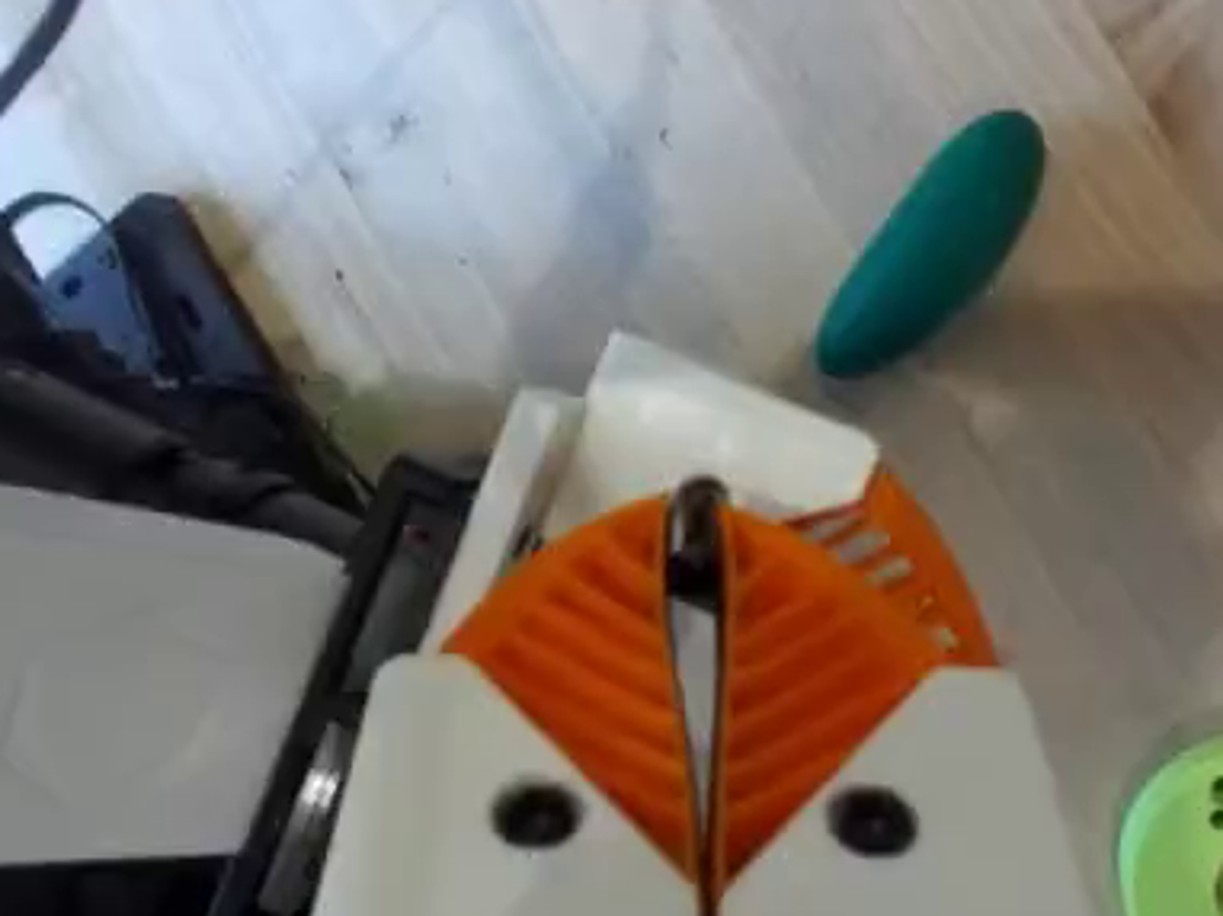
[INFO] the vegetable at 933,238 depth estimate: 13 in.
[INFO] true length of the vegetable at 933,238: 3 in.
